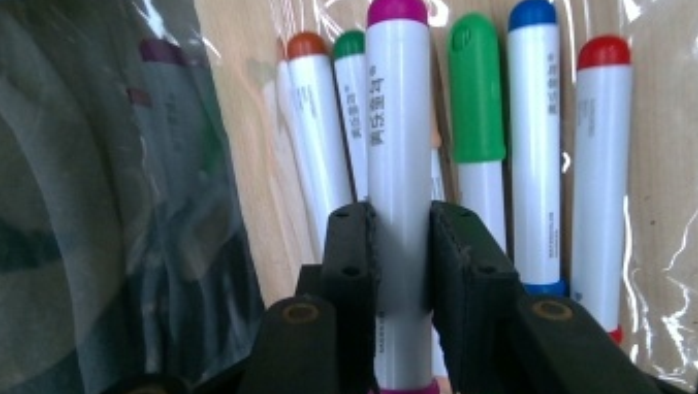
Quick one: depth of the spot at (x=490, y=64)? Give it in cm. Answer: roughly 14.0 cm
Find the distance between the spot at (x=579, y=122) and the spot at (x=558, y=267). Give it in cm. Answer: roughly 4.6 cm
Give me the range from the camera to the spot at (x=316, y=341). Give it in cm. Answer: roughly 6.4 cm
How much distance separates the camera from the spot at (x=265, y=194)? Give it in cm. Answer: roughly 18.4 cm
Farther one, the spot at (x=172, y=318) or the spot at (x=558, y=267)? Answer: the spot at (x=172, y=318)
